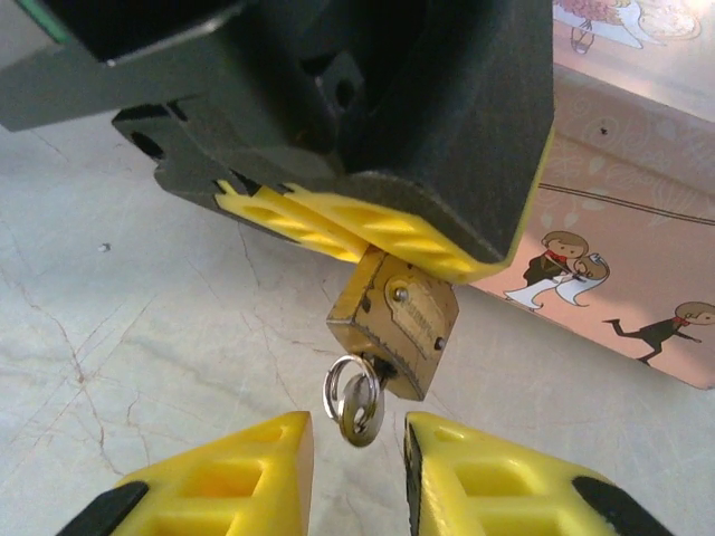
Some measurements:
I need to know which of the surface at x=102, y=478 and the key seen at x=360, y=408 is farther from the camera. Use a full sentence.
In this photo, of the surface at x=102, y=478 and the key seen at x=360, y=408, the more distant one is the surface at x=102, y=478.
I need to know which of the surface at x=201, y=411 and the surface at x=421, y=260 is farther from the camera. Use a full sentence.
In this photo, of the surface at x=201, y=411 and the surface at x=421, y=260, the more distant one is the surface at x=201, y=411.
I need to know which of the surface at x=591, y=105 and the surface at x=184, y=197 is farther from the camera. Use a full sentence.
In this photo, of the surface at x=591, y=105 and the surface at x=184, y=197, the more distant one is the surface at x=591, y=105.
I need to know which of the surface at x=247, y=209 and the surface at x=258, y=364 is farther from the camera. Use a full sentence.
In this photo, of the surface at x=247, y=209 and the surface at x=258, y=364, the more distant one is the surface at x=258, y=364.
